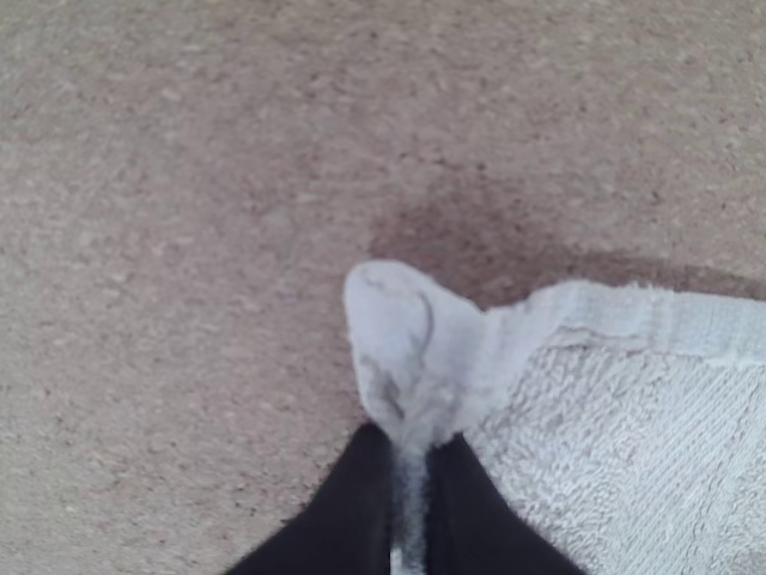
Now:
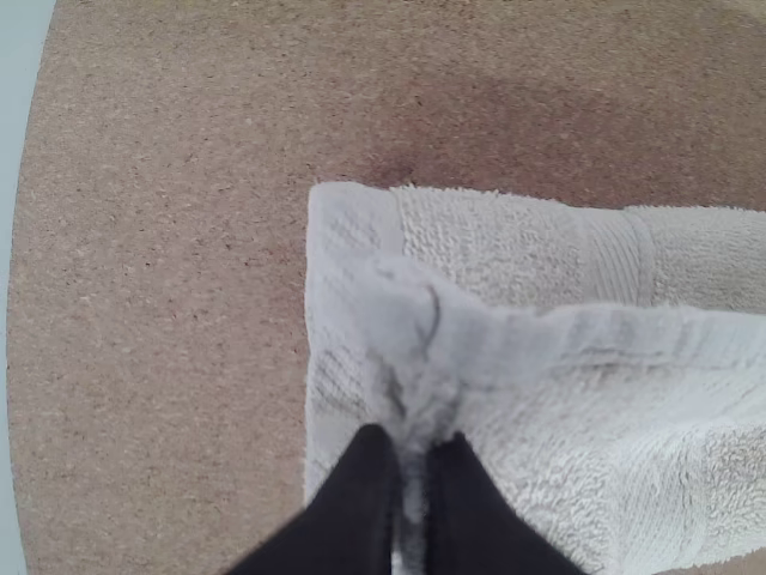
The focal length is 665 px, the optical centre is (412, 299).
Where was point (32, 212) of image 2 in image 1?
out of view
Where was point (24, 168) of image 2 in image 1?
out of view
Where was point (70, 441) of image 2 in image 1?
out of view
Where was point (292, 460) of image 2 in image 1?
out of view
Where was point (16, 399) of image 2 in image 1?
out of view
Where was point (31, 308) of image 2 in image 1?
out of view
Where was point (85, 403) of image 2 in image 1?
out of view
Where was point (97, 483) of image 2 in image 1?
out of view
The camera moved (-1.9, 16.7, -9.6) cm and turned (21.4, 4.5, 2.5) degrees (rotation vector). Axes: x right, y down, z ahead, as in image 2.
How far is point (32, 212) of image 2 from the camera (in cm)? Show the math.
In image 1: out of view, so can't triangulate
Depth ≈ 16.7 cm
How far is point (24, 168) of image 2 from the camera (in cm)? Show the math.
In image 1: out of view, so can't triangulate
Depth ≈ 16.6 cm
